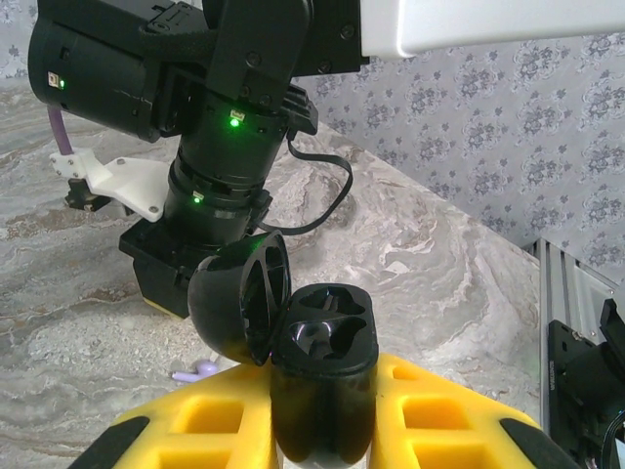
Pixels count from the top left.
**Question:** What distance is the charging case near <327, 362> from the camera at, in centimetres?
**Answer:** ~6.6 cm

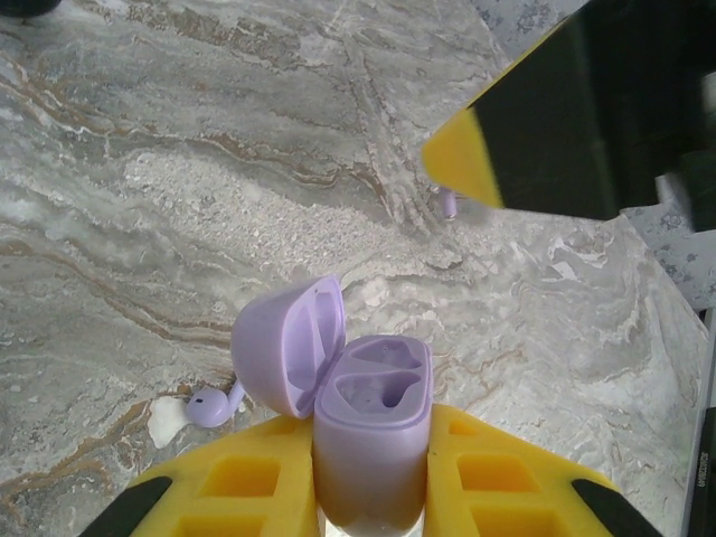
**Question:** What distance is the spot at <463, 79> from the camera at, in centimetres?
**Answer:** ~47.0 cm

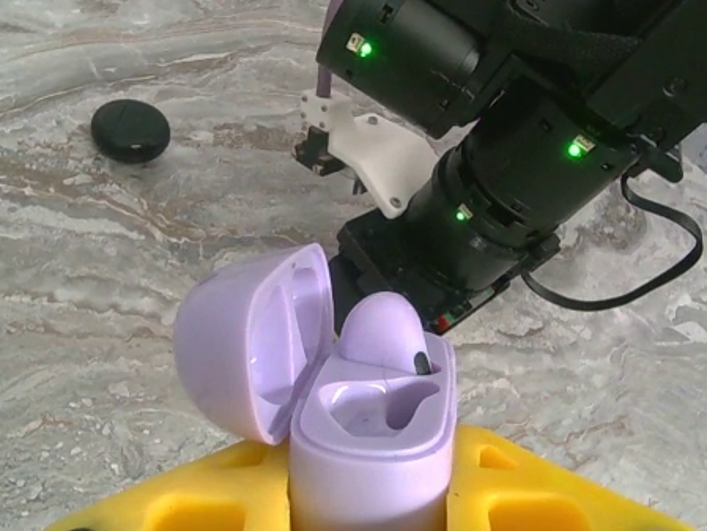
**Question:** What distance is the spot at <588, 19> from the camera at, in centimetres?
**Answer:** ~21.6 cm

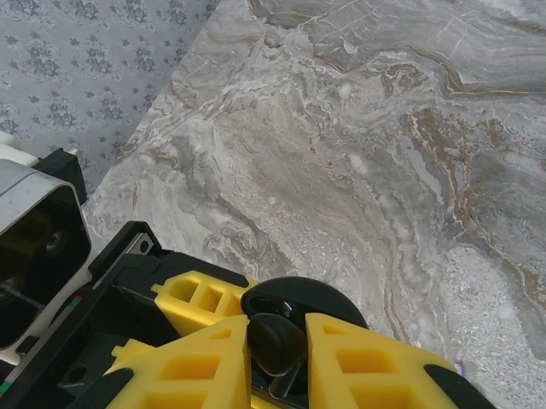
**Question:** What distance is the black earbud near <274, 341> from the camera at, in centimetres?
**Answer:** ~8.5 cm

